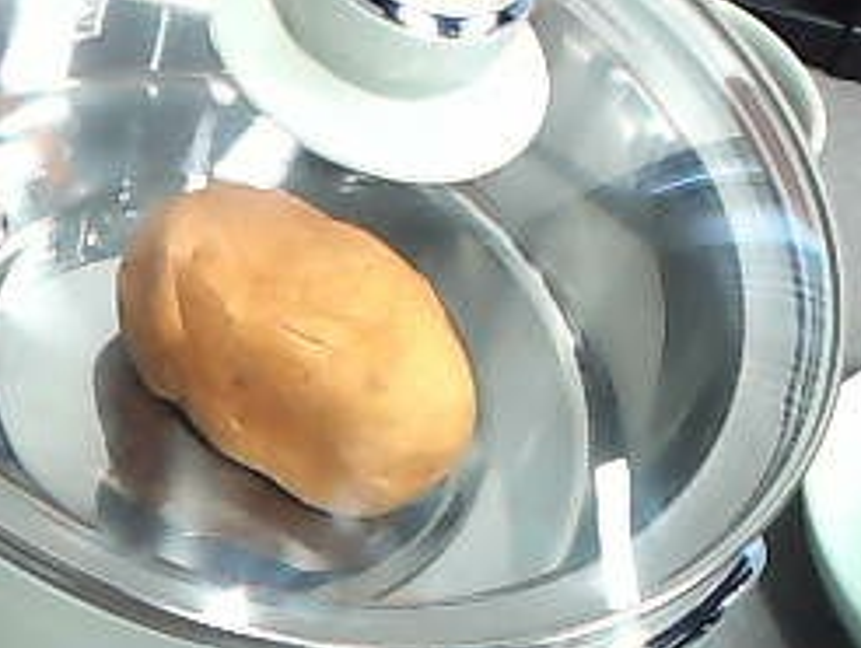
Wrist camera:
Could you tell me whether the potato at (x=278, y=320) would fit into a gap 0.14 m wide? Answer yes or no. Yes.
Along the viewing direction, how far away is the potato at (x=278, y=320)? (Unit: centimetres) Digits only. 35.6
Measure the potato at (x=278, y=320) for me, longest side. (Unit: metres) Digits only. 0.093
